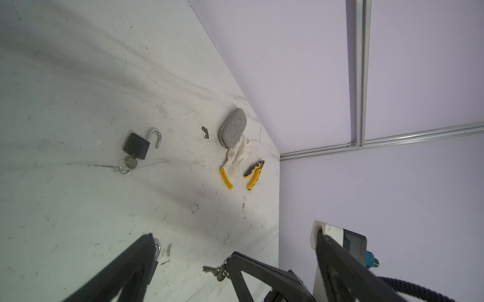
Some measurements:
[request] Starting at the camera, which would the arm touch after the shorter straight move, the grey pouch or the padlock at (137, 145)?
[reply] the padlock
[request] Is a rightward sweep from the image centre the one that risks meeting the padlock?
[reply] no
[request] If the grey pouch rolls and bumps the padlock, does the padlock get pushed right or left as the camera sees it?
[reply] left
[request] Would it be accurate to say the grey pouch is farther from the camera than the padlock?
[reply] yes
